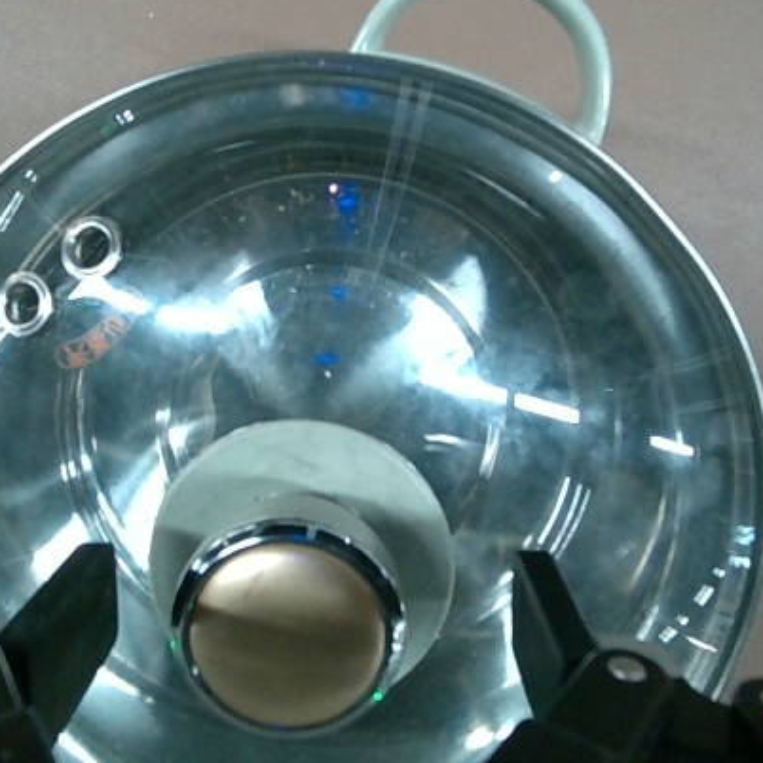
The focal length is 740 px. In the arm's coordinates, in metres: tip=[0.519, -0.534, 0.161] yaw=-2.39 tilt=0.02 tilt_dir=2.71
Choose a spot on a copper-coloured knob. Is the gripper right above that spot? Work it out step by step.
Copper-coloured knob: at (289, 631)
Spot straight below the gripper: (314, 593)
Gap right in the picture ≈ -0.003 m
Gap up in the picture ≈ 0.007 m (measured parallel to the ground, though from here the point appears below the landing spot)
Picture right, in the arm's axes = (cos(yaw), sin(yaw)) = (cos(-2.39), sin(-2.39)) = (-0.731, -0.683)
Picture up, in the arm's axes = (-sin(yaw), cos(yaw)) = (0.683, -0.731)
Move = gap right × picture right + gap up × picture up = -0.003 × (-0.731, -0.683) + 0.007 × (0.683, -0.731) = (0.007, -0.003) m
Goal = tip + move = (0.519, -0.534) + (0.007, -0.003) = (0.526, -0.537) m
Distance to move = √(0.007² + (-0.003)²) = 0.008 m
Lined up (within 0.02 m)? 0.008 < 0.02, so yes
